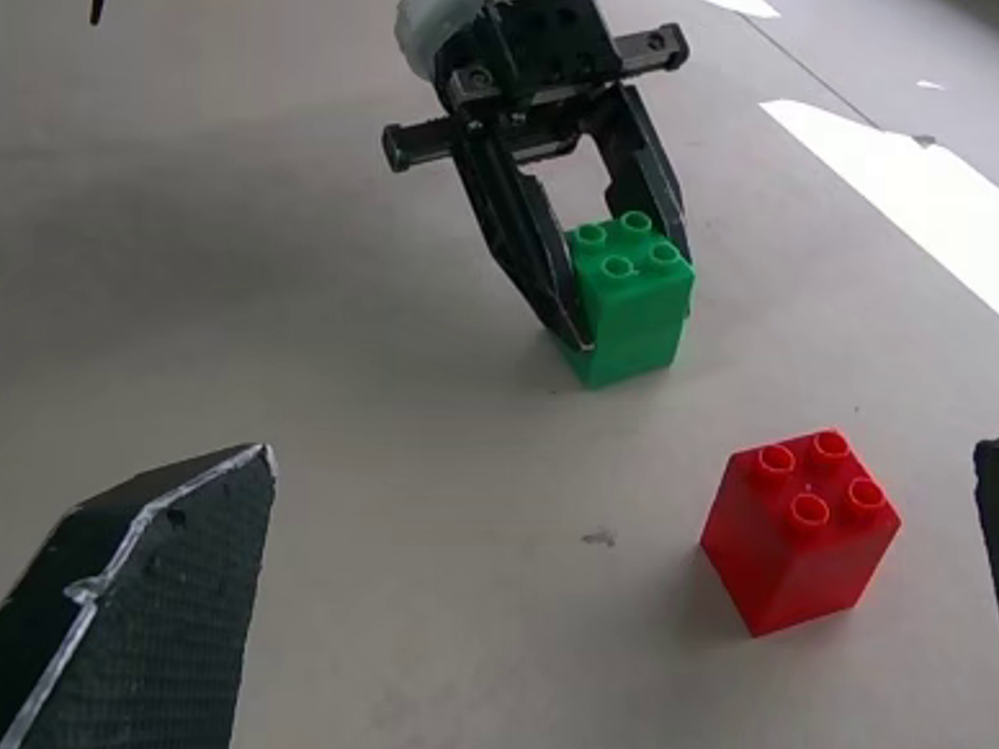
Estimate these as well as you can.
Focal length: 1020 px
The spot occupied by the green cube at (634, 276) is where the red toy block at (799, 528) needs to end up; what move in the camera's left/right, up/down and forward/back directions gets it there? Left by 1.2 inches, up by 2.3 inches, forward by 2.2 inches
Do you think the red toy block at (799, 528) is narrow enough for the gripper fingers if they open to 1 inch? Return a boolean. False
